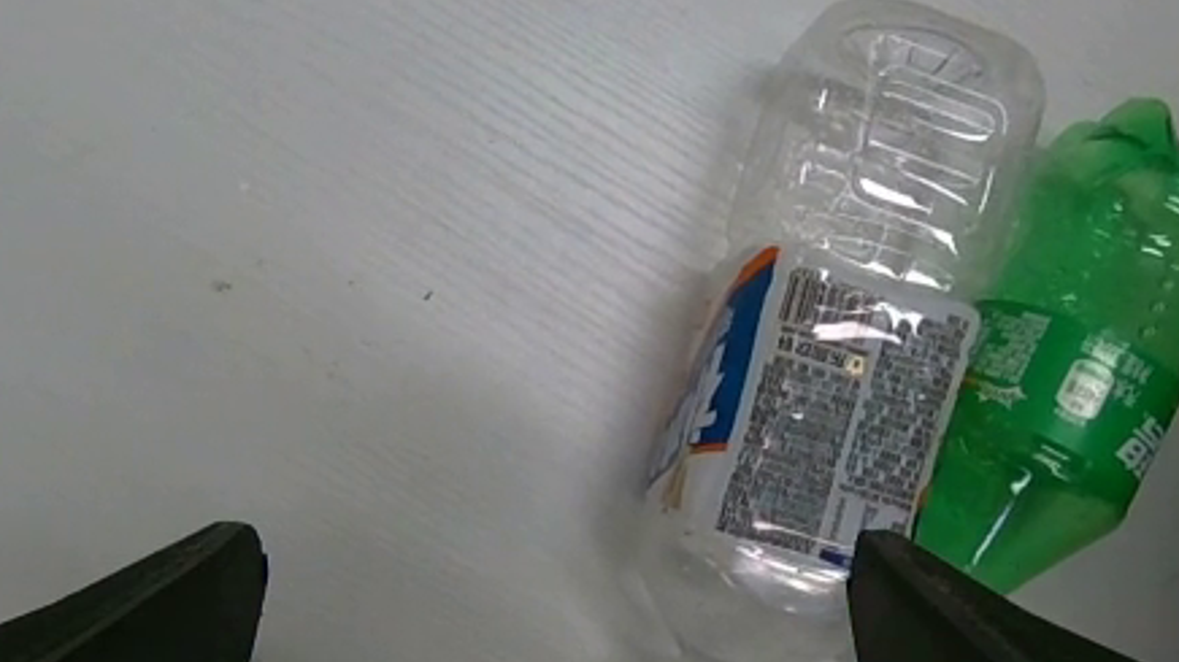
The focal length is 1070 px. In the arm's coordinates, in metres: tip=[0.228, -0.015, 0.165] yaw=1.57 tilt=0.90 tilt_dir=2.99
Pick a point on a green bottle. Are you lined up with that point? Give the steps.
Green bottle: at (1083, 382)
Spot straight below the gripper: (472, 489)
Gap right in the picture ≈ 0.148 m
Gap up in the picture ≈ 0.028 m
Picture right, in the arm's axes = (cos(yaw), sin(yaw)) = (cos(1.57), sin(1.57)) = (0.001, 1.000)
Picture up, in the arm's axes = (-sin(yaw), cos(yaw)) = (-1.000, 0.001)
Move = gap right × picture right + gap up × picture up = 0.148 × (0.001, 1.000) + 0.028 × (-1.000, 0.001) = (-0.028, 0.148) m
Goal = tip + move = (0.228, -0.015) + (-0.028, 0.148) = (0.200, 0.133) m
Distance to move = √((-0.028)² + 0.148²) = 0.151 m
Lined up (within 0.02 m)? 0.151 ≥ 0.02, so no
